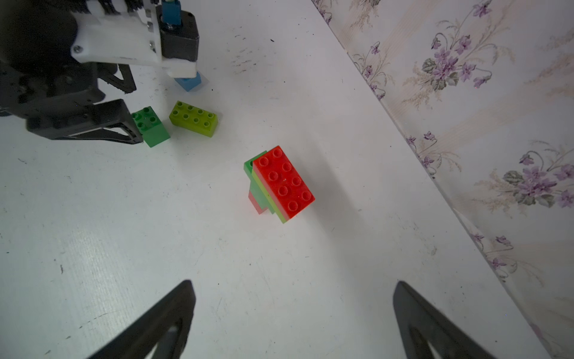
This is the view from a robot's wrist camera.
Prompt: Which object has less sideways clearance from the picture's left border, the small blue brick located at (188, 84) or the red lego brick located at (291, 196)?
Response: the small blue brick

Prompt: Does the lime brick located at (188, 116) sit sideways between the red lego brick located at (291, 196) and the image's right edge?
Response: no

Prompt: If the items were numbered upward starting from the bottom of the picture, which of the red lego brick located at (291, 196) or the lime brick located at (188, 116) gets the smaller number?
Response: the red lego brick

